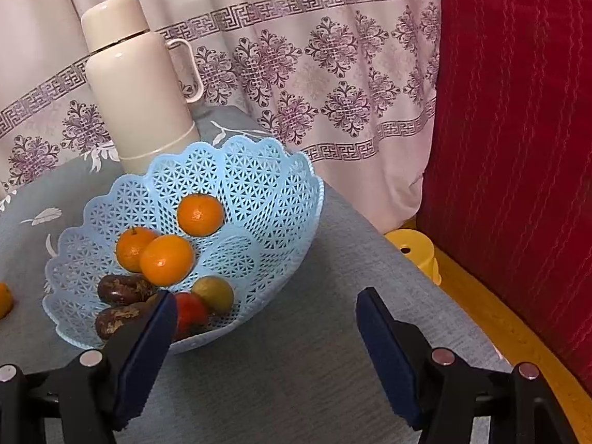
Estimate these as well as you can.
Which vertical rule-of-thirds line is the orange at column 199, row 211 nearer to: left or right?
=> left
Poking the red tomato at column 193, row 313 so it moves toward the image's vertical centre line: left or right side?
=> left
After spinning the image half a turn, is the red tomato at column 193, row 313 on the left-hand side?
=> no
